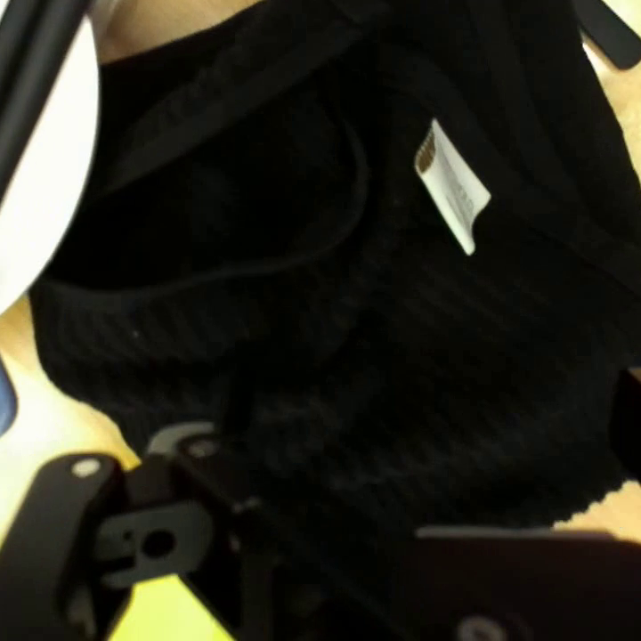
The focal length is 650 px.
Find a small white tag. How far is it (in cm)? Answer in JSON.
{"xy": [457, 190], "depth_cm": 24.8}
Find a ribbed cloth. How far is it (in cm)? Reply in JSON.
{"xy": [267, 265], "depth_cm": 23.9}
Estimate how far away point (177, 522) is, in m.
0.113
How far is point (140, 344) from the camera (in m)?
0.239
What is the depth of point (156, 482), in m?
0.113
